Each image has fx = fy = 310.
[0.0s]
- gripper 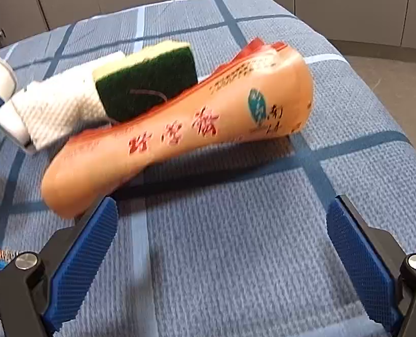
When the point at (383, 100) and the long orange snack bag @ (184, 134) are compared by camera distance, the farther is the point at (383, 100).
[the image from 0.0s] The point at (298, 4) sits 97 cm from the camera.
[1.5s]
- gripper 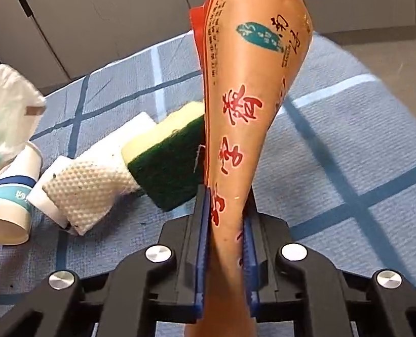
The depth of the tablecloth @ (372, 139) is 19 cm.
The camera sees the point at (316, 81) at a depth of 25 cm.
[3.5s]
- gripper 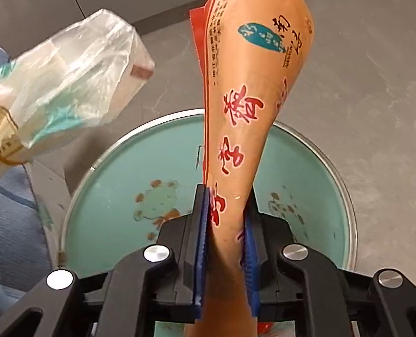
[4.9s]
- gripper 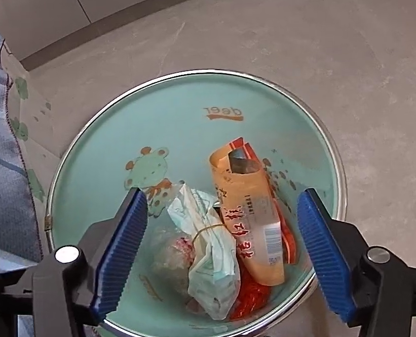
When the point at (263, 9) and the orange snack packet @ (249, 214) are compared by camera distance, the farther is the point at (263, 9).
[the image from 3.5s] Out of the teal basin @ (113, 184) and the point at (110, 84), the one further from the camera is the teal basin @ (113, 184).
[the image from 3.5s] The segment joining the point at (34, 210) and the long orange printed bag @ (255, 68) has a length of 23 cm.
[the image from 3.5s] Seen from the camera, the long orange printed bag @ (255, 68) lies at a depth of 10 cm.
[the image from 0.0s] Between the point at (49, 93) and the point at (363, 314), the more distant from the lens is the point at (49, 93).
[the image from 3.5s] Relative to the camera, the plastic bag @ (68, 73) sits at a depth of 12 cm.
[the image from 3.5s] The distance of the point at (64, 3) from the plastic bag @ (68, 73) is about 105 cm.
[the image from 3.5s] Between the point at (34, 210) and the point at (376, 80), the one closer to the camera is the point at (34, 210).
